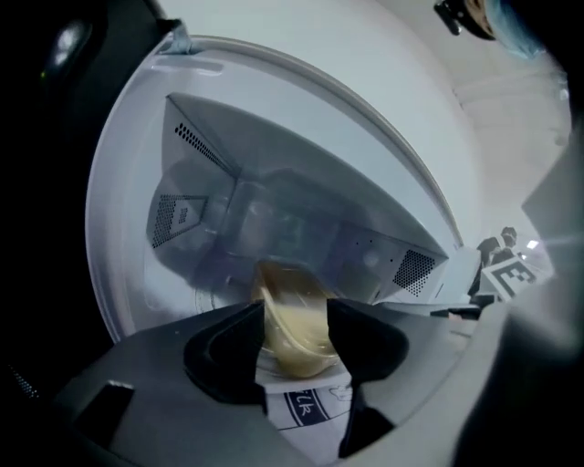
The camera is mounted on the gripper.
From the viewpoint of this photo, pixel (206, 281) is 18.2 cm away.
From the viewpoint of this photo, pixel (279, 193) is 29.7 cm away.
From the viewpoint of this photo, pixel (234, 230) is 29.4 cm away.
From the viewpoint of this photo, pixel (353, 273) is 26.2 cm away.
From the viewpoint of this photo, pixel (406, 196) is 6.9 cm away.
